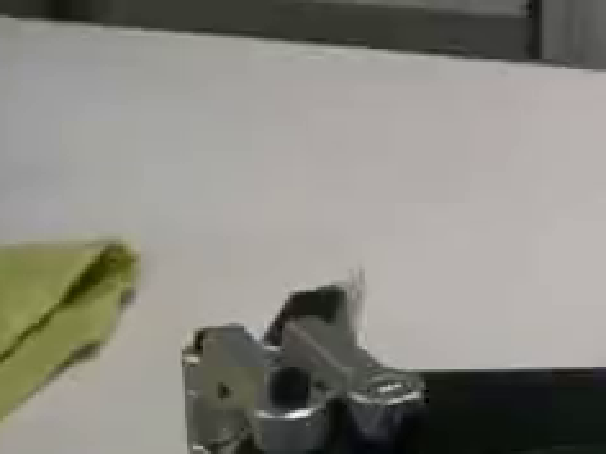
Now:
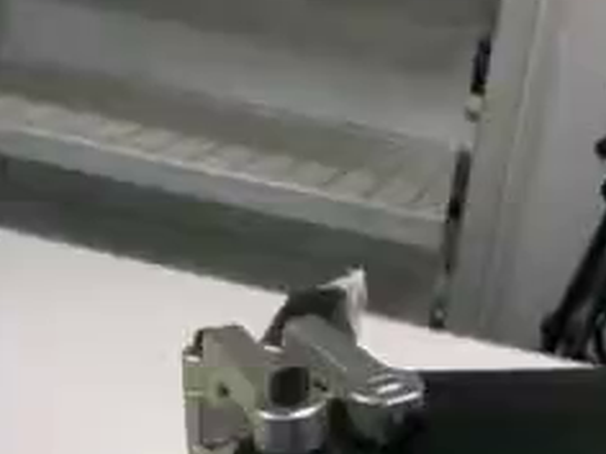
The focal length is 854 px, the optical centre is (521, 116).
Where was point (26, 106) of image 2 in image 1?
out of view
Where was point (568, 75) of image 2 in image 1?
out of view
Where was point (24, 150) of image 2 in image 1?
out of view
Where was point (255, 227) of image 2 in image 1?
[348, 26]
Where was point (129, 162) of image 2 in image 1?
out of view
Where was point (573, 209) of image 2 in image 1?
out of view
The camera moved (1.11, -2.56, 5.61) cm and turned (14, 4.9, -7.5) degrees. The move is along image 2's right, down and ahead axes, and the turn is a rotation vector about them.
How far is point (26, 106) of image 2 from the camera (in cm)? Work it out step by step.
Same point in image 1: out of view, so can't triangulate
Depth by eye ≈ 118.8 cm
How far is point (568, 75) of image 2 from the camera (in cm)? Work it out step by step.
Same point in image 1: out of view, so can't triangulate
Depth by eye ≈ 149.3 cm
